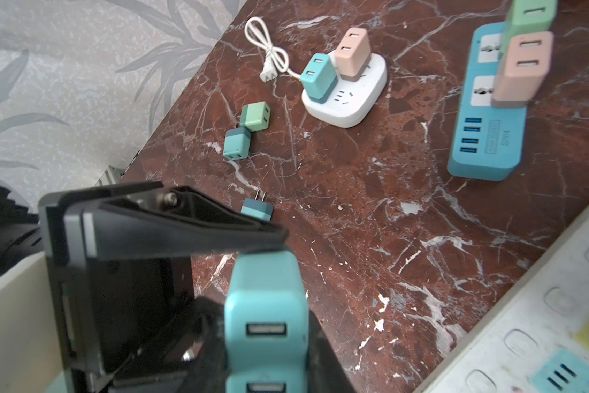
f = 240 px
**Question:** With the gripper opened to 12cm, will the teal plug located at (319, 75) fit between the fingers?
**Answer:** Yes.

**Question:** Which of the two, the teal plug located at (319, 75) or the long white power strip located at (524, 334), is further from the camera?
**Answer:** teal plug

